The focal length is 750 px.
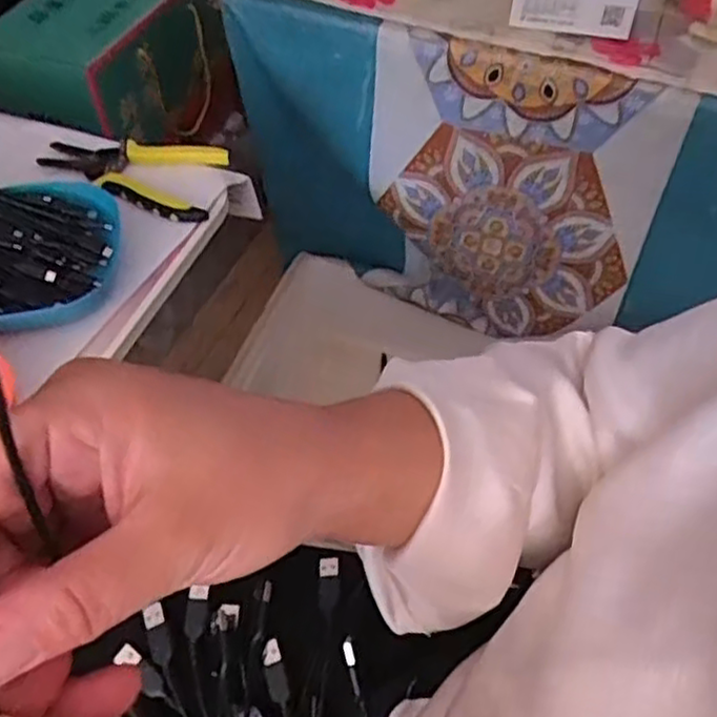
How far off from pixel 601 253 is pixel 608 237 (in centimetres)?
2.3

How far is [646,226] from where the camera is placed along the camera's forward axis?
806 millimetres

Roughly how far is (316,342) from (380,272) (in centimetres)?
15.4

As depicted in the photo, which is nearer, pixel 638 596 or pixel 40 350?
pixel 638 596

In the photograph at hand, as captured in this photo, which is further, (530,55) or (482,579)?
(530,55)

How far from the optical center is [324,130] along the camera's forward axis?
87.1cm

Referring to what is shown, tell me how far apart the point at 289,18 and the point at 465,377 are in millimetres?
617

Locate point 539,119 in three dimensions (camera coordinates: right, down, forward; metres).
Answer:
(0.186, -0.245, 0.766)

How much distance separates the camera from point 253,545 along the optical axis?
0.692 feet

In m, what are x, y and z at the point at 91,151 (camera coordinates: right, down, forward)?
(-0.227, -0.176, 0.637)

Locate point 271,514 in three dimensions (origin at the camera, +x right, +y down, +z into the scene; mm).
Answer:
(-25, 44, 212)

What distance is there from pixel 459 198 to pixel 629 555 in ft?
2.114

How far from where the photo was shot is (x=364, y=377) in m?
1.201

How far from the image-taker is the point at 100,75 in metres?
0.874

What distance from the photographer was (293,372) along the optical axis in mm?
1181

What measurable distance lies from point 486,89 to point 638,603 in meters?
0.623

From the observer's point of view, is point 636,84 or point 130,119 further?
point 130,119

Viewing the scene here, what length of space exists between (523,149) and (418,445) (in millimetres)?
609

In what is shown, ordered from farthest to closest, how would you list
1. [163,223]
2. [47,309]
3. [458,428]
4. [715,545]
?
1. [163,223]
2. [47,309]
3. [458,428]
4. [715,545]

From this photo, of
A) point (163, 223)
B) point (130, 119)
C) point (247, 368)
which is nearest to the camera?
point (163, 223)

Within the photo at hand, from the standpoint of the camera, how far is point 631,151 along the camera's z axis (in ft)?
2.481

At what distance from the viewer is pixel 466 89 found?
0.768 metres

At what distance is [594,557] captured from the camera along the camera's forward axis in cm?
28.2
